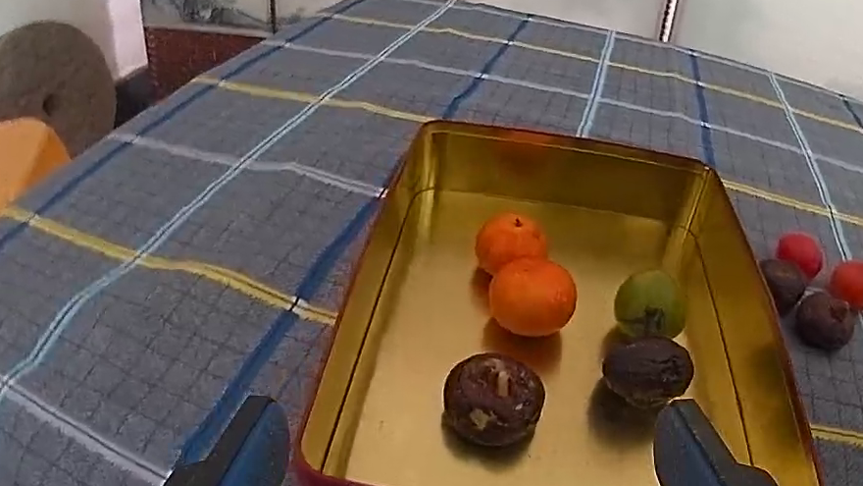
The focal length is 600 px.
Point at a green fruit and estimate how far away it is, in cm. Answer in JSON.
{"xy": [648, 307], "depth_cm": 26.4}
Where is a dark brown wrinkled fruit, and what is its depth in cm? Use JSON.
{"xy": [495, 396], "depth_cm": 22.4}
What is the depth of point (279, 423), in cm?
10.7
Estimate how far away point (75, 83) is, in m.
1.35
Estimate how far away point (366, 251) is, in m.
0.25
